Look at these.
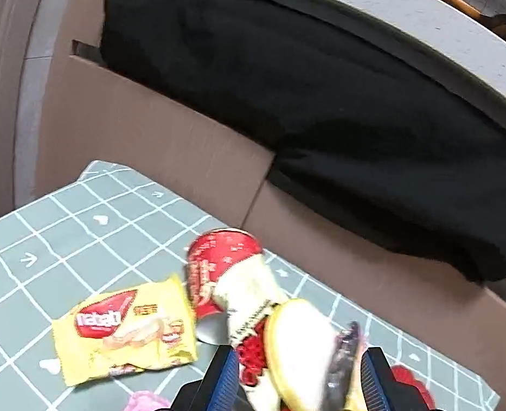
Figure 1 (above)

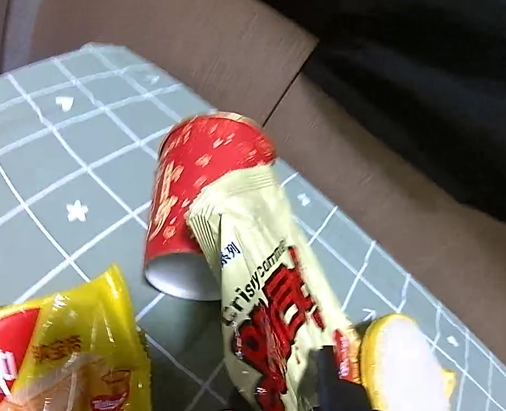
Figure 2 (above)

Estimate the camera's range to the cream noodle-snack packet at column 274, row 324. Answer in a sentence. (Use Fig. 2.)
The distance between the lens and the cream noodle-snack packet at column 274, row 324 is 110 mm.
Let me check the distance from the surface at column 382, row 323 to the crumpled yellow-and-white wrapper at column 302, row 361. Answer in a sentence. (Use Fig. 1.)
A straight line from the surface at column 382, row 323 to the crumpled yellow-and-white wrapper at column 302, row 361 would be 214 mm long.
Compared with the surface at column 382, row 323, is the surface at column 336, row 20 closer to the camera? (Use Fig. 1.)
yes
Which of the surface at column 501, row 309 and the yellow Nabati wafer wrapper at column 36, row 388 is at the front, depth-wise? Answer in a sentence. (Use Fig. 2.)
In the depth comparison of the surface at column 501, row 309 and the yellow Nabati wafer wrapper at column 36, row 388, the closer one is the yellow Nabati wafer wrapper at column 36, row 388.
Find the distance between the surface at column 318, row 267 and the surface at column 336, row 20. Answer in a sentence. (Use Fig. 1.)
distance from the surface at column 318, row 267 to the surface at column 336, row 20 is roughly 295 mm
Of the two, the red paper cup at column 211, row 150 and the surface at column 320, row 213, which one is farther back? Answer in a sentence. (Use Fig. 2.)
Ranking the red paper cup at column 211, row 150 and the surface at column 320, row 213 by depth, the farther comes out as the surface at column 320, row 213.
